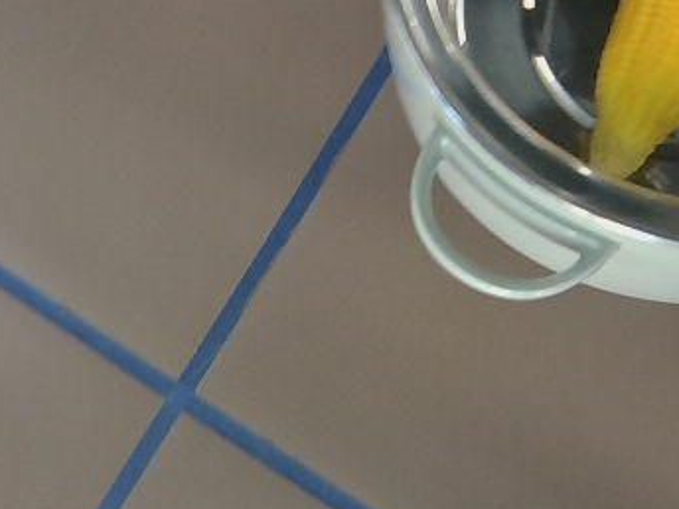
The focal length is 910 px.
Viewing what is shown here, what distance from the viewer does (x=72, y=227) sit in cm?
45.6

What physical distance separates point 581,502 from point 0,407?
276mm

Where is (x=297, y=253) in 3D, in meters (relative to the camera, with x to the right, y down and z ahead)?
(-0.020, -0.001, 0.436)

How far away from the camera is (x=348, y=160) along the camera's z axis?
438 mm

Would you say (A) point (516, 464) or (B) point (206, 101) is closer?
(A) point (516, 464)

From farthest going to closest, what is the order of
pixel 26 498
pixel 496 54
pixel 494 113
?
pixel 26 498 > pixel 496 54 > pixel 494 113

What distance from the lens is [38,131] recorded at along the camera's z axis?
0.467 metres

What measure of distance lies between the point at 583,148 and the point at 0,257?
287 mm

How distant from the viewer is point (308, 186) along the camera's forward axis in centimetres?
44.0

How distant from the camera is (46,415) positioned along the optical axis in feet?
1.461

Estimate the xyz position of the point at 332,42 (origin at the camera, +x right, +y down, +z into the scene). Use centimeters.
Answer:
(-0.3, -10.5, 44.8)

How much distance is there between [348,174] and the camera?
0.437 meters

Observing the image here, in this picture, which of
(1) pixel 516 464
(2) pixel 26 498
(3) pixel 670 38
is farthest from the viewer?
(2) pixel 26 498

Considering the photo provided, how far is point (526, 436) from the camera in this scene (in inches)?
16.06

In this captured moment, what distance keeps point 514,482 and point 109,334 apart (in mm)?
202

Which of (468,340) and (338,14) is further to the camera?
(338,14)

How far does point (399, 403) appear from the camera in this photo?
1.374 ft

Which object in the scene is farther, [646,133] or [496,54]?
[496,54]

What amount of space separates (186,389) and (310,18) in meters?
0.191

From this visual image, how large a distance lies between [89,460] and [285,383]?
0.101m

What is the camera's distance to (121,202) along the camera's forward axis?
1.489 feet

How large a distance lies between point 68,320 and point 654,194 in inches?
11.35

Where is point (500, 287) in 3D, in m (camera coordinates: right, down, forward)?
(0.053, 0.011, 0.303)
